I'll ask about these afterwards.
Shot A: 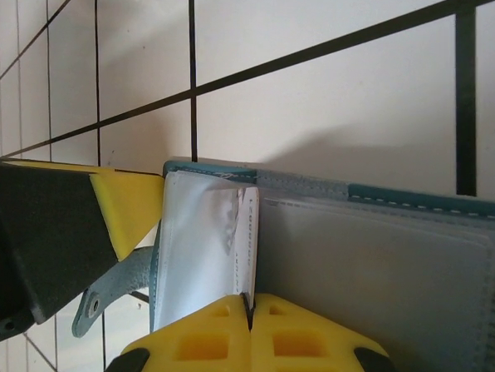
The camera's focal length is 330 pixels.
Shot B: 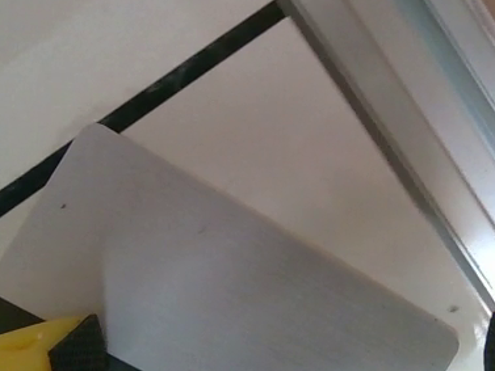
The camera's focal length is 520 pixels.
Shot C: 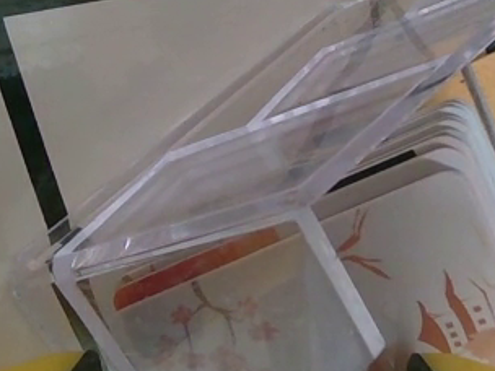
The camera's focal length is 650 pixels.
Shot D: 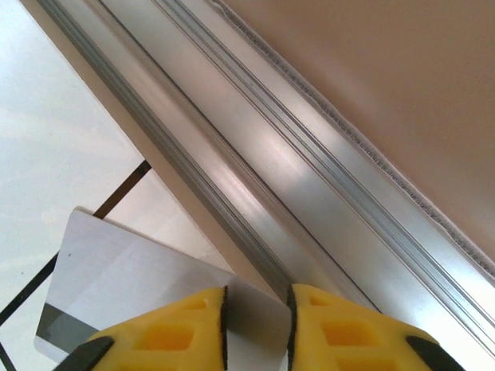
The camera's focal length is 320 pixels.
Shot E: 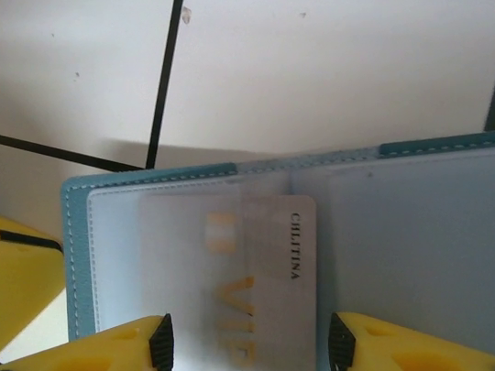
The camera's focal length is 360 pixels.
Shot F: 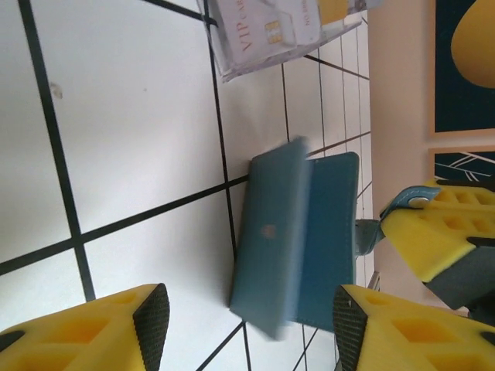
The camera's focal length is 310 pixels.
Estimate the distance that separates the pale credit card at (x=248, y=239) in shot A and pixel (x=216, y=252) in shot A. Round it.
approx. 1 inch

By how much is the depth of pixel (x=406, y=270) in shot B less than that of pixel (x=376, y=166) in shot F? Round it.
22 inches

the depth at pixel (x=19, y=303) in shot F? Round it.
approx. 4 inches

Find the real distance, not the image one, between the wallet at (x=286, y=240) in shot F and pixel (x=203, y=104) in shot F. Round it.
approx. 4 inches

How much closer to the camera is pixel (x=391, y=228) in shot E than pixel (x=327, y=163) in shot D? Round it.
1 inch

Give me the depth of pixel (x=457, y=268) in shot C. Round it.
approx. 3 inches

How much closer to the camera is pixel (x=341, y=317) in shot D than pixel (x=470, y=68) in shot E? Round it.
1 inch

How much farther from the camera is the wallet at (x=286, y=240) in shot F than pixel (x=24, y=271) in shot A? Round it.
2 inches

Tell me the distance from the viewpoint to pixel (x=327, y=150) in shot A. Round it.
approx. 4 inches

